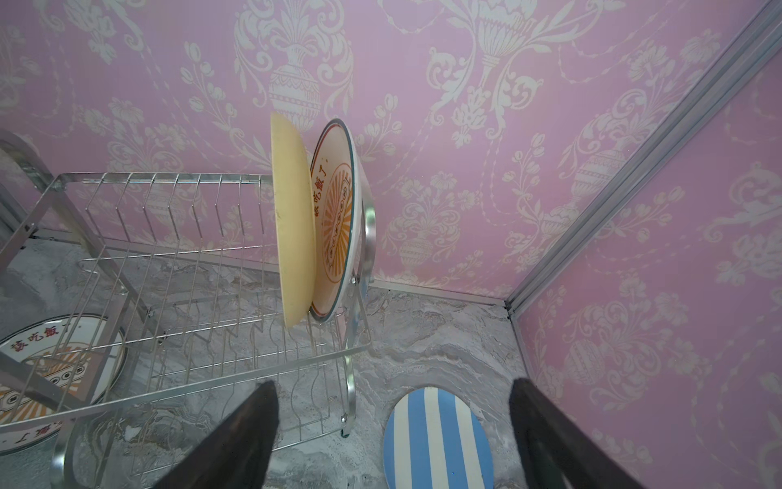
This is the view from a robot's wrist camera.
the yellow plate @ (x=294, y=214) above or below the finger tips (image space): above
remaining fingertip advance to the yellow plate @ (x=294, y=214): 12.3 centimeters
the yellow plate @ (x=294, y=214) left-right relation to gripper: left
